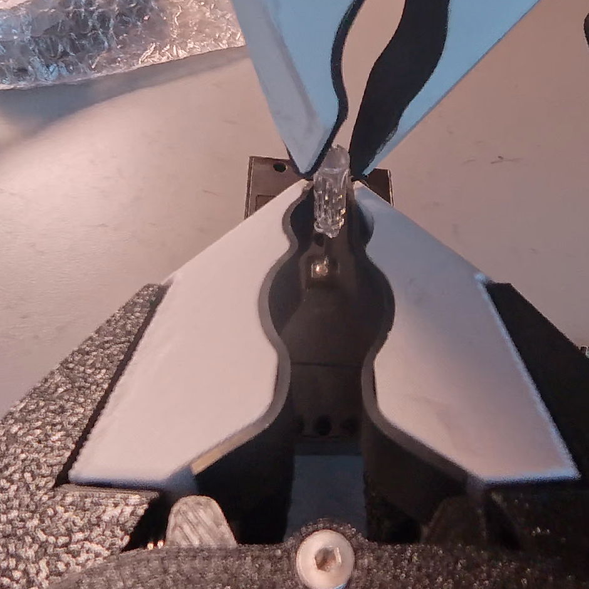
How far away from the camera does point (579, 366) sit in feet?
0.255

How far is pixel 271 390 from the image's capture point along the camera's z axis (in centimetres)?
7.8

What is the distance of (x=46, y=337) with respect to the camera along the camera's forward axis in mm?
180

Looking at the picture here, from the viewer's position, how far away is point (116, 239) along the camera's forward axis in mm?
198

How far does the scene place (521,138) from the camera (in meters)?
0.247

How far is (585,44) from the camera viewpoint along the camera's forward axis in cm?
29.0

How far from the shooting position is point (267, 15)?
0.249 feet

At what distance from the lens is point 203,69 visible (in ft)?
0.796

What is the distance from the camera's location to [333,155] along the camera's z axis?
12.1cm
